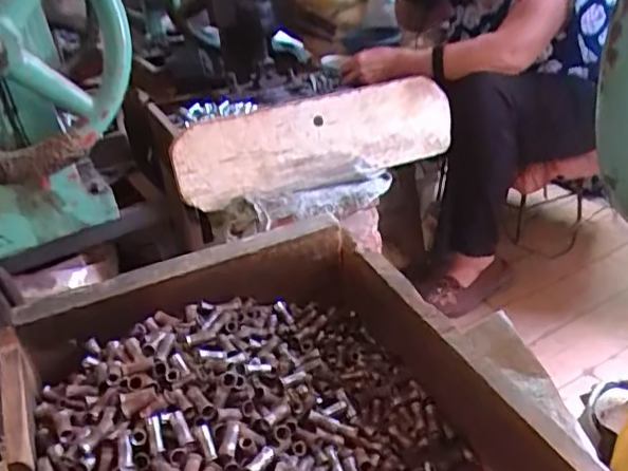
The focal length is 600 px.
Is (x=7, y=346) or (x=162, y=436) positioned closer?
(x=162, y=436)

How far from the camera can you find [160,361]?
478 millimetres

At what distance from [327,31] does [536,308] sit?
57.00 inches

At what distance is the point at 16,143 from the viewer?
0.897 m

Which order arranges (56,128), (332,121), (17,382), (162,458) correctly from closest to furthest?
(162,458) < (17,382) < (56,128) < (332,121)

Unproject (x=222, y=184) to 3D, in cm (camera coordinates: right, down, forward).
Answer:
(-15.2, -8.5, 100.2)

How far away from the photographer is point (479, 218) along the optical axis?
4.072 feet

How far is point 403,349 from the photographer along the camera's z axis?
1.984 ft

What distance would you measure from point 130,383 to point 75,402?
4.8 cm

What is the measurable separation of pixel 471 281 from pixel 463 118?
0.355 m

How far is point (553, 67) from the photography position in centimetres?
122.2

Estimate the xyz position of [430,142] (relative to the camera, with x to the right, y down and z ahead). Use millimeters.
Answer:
(215, -172, 1112)

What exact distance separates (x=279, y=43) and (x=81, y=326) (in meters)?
1.175

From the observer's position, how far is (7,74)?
0.755 meters

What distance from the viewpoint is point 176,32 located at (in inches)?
65.08

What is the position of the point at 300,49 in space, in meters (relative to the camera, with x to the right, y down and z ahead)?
(-0.038, -0.533, 1.726)

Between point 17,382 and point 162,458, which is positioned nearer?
point 162,458

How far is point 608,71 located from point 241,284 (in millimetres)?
350

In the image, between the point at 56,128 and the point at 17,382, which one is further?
the point at 56,128

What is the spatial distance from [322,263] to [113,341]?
20.6 centimetres

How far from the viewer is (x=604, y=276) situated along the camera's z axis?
53.24 inches

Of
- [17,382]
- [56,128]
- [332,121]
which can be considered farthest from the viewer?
[332,121]

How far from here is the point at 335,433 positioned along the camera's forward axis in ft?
1.533
